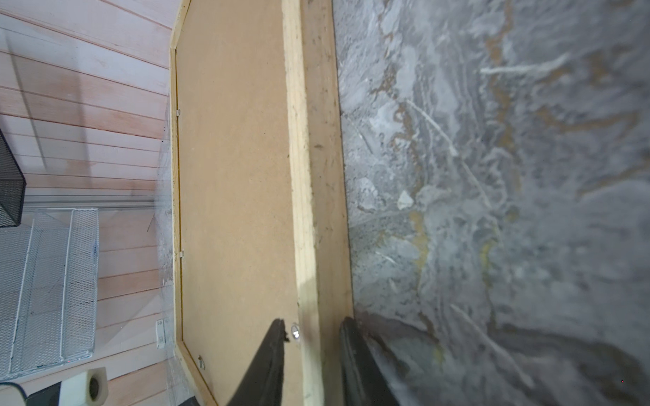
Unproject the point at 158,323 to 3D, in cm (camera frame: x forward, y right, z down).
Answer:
(56.9, -41.4, 28.0)

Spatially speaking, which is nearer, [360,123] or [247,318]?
[360,123]

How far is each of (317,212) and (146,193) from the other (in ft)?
2.89

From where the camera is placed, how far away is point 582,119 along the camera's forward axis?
0.182 feet

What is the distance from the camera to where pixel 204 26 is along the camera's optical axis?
0.25 m

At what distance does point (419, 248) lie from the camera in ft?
0.27

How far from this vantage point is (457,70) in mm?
73

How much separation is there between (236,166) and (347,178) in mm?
107

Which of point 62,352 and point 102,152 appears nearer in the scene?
point 62,352

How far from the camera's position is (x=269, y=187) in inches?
5.59

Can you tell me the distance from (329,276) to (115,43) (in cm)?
55.3

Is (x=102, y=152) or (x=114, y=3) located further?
(x=102, y=152)

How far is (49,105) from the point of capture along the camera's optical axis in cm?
43.3

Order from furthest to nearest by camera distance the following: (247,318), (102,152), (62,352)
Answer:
(102,152)
(62,352)
(247,318)

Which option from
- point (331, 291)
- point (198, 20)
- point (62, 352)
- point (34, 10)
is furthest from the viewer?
point (62, 352)

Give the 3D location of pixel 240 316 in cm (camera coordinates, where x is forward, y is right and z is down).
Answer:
(17.5, -6.4, 7.9)

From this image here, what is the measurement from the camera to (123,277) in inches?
26.03

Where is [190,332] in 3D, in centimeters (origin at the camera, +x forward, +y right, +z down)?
(28.2, -16.4, 14.7)

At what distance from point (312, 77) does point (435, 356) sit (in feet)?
0.35

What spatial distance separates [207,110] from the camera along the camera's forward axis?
0.758 feet

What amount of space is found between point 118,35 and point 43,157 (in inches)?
15.17

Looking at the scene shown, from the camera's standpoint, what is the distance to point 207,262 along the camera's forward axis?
0.763ft

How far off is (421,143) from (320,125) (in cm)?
4.2
